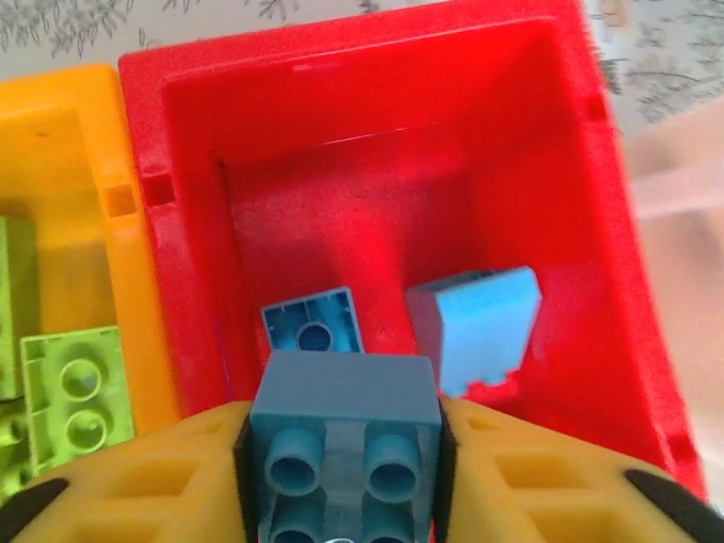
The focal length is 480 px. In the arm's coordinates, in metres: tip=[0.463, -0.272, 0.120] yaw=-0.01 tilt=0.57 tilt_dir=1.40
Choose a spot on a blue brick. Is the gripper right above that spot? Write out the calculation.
Blue brick: at (346, 408)
Spot straight below the gripper: (344, 424)
Gap right in the picture ≈ -0.001 m
Gap up in the picture ≈ 0.006 m
Picture right, in the arm's axes = (cos(yaw), sin(yaw)) = (cos(-0.01), sin(-0.01)) = (1.000, -0.010)
Picture up, in the arm's axes = (-sin(yaw), cos(yaw)) = (0.010, 1.000)
Move = gap right * picture right + gap up * picture up = -0.001 * (1.000, -0.010) + 0.006 * (0.010, 1.000) = (-0.001, 0.006) m
Target = tip + move = (0.463, -0.272) + (-0.001, 0.006) = (0.462, -0.266) m
Distance to move = sqrt((-0.001)^2 + 0.006^2) = 0.006 m
Lined up (within 0.02 m)? 0.006 < 0.02, so yes
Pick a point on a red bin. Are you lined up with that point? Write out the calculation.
Red bin: at (368, 64)
Spot straight below the gripper: (344, 424)
Gap right in the picture ≈ 0.010 m
Gap up in the picture ≈ 0.085 m
Picture right, in the arm's axes = (cos(yaw), sin(yaw)) = (cos(-0.01), sin(-0.01)) = (1.000, -0.010)
Picture up, in the arm's axes = (-sin(yaw), cos(yaw)) = (0.010, 1.000)
Move = gap right * picture right + gap up * picture up = 0.010 * (1.000, -0.010) + 0.085 * (0.010, 1.000) = (0.011, 0.085) m
Target = tip + move = (0.463, -0.272) + (0.011, 0.085) = (0.474, -0.187) m
Distance to move = sqrt(0.011^2 + 0.085^2) = 0.086 m
Lined up (within 0.02 m)? 0.086 >= 0.02, so no
